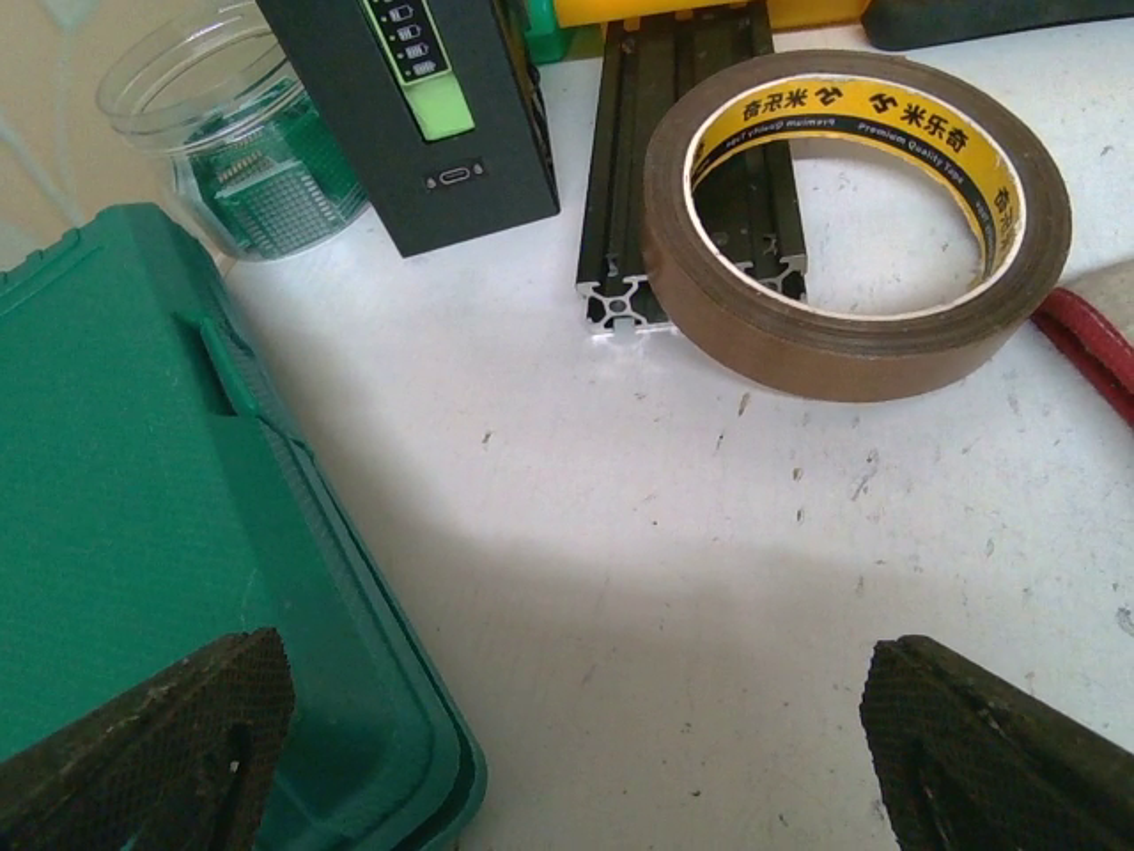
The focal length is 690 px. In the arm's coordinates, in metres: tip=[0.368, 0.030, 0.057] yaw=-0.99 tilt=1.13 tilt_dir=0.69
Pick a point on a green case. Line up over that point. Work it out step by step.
Green case: pixel (142, 532)
Spot straight below the gripper: (645, 760)
Offset right in the image ≈ -0.091 m
Offset up in the image ≈ 0.036 m
Image right, in the arm's axes = (cos(yaw), sin(yaw)) = (cos(-0.99), sin(-0.99)) = (0.549, -0.836)
Image up, in the arm's axes = (-sin(yaw), cos(yaw)) = (0.836, 0.549)
Move = offset right * image right + offset up * image up = -0.091 * (0.549, -0.836) + 0.036 * (0.836, 0.549) = (-0.020, 0.096) m
Target = tip + move = (0.368, 0.030) + (-0.020, 0.096) = (0.348, 0.126) m
Distance to move = sqrt((-0.020)^2 + 0.096^2) = 0.098 m
Lined up to begin with (within 0.02 m)? 0.098 >= 0.02, so no
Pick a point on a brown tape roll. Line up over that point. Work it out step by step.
Brown tape roll: pixel (860, 213)
Spot straight below the gripper: (645, 760)
Offset right in the image ≈ 0.073 m
Offset up in the image ≈ 0.144 m
Image right, in the arm's axes = (cos(yaw), sin(yaw)) = (cos(-0.99), sin(-0.99)) = (0.549, -0.836)
Image up, in the arm's axes = (-sin(yaw), cos(yaw)) = (0.836, 0.549)
Move = offset right * image right + offset up * image up = 0.073 * (0.549, -0.836) + 0.144 * (0.836, 0.549) = (0.160, 0.018) m
Target = tip + move = (0.368, 0.030) + (0.160, 0.018) = (0.528, 0.048) m
Distance to move = sqrt(0.160^2 + 0.018^2) = 0.161 m
Lined up to begin with (within 0.02 m)? 0.161 >= 0.02, so no
